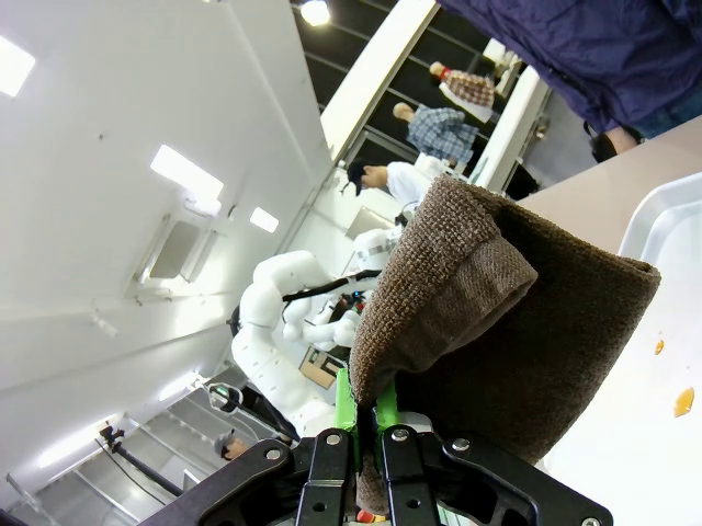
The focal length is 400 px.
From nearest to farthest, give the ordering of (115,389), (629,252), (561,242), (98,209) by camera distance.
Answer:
(561,242), (629,252), (98,209), (115,389)

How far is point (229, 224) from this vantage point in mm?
3829

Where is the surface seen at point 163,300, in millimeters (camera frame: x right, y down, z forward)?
(-1618, 253, 3233)

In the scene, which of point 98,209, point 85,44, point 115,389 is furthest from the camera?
point 115,389

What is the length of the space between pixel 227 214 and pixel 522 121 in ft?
9.091

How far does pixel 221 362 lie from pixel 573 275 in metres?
5.803

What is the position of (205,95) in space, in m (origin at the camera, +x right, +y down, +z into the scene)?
(-0.971, -1.179, 2.403)

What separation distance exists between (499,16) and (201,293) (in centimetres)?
387.5

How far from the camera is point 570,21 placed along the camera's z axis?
43.2 centimetres

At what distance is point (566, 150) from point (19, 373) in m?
4.393

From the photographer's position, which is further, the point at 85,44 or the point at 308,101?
the point at 308,101

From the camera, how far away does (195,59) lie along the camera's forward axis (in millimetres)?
2087

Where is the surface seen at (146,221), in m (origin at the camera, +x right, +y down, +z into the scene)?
(-1.393, -0.340, 2.494)

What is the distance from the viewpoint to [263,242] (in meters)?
4.994

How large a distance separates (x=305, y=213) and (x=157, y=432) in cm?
371.6

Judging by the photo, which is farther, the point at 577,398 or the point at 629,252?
the point at 629,252

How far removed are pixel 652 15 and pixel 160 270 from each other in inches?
129.15

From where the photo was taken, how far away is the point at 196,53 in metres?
2.060

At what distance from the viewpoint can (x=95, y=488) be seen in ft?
7.815

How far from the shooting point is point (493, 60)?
14.013ft

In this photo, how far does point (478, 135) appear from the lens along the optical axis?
3.548m

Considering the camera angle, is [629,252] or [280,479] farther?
[629,252]

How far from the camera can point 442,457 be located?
0.093m
